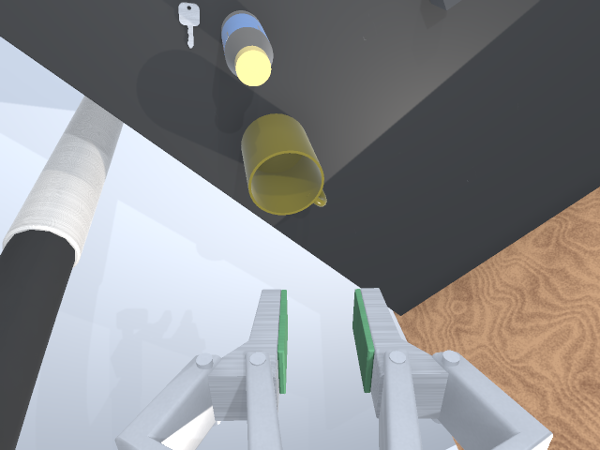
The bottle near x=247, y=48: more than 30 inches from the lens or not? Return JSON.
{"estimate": false}

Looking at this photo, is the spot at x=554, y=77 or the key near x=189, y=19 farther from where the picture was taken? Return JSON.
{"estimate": "spot at x=554, y=77"}

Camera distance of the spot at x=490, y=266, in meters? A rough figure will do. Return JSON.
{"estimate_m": 0.75}

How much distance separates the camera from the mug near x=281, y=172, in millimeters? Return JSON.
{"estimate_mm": 530}

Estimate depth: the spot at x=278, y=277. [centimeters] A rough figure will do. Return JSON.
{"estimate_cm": 191}

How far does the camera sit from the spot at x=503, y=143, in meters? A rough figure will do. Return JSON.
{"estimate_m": 0.58}

